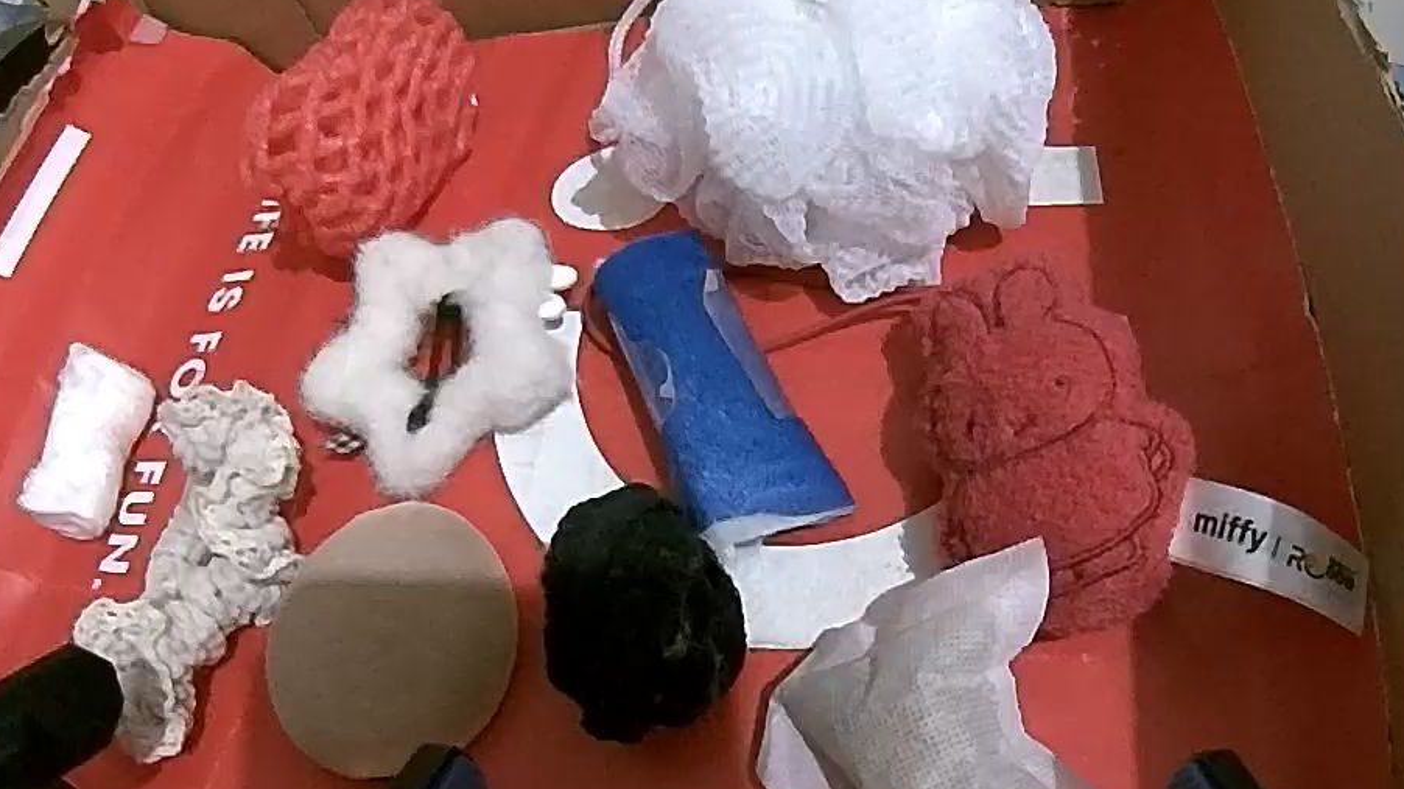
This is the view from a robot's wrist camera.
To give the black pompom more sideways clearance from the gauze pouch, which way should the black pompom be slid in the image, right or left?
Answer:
Left.
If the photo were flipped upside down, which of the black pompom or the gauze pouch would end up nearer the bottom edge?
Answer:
The black pompom.
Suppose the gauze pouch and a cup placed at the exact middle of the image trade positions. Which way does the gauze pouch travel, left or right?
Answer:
Left.
